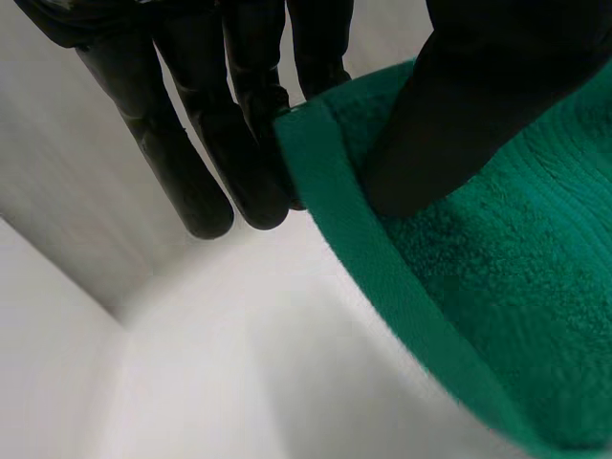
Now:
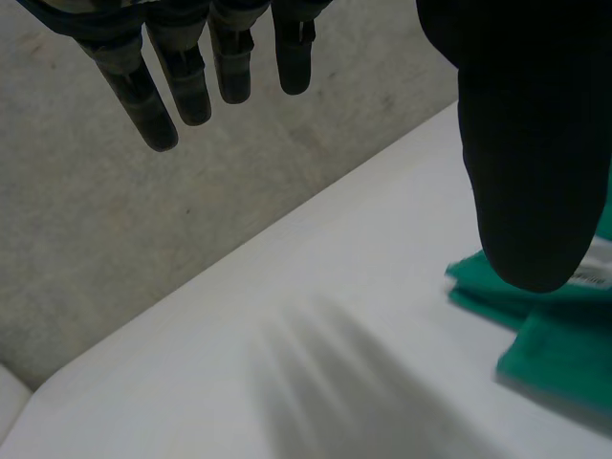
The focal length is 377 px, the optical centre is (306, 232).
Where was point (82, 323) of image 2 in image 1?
[159, 262]
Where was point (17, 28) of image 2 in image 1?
out of view
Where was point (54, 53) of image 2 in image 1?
out of view
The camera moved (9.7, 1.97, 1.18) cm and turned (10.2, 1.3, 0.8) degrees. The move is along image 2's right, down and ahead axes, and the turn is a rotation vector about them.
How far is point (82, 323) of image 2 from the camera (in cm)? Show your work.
Match in image 1: (159, 262)
Lens distortion: small
With the camera's turn undone = (159, 262) rotated by (-10.2, -1.3, -0.8) degrees = (145, 334)
Parallax in x = 145 - 82 = 63 px
Pixels from centre = 145 - 306 = -161 px
Depth = (focal length · move right - pixels from centre · move ahead) / parallax = (377 · 9.7 - (-161) · 1.18) / 63 = (3656.9 - (-189.98)) / 63 = 3846.88 / 63 = 61.1 cm
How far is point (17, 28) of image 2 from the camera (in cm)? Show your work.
Match in image 1: out of view, so can't triangulate
Depth by eye ≈ 50.8 cm
